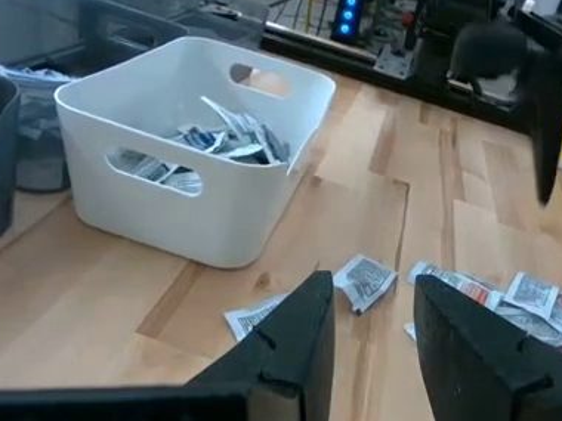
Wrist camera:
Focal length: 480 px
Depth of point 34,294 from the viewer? 259 millimeters.
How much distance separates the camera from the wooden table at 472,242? 374 millimeters.
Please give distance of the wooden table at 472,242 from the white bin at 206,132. 227 millimeters.
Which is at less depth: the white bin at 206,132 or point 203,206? Point 203,206.
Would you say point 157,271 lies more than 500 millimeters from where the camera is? No.
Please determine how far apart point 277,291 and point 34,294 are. 128 millimeters.
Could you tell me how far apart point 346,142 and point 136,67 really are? 219 millimeters.
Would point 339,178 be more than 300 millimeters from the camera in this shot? Yes.
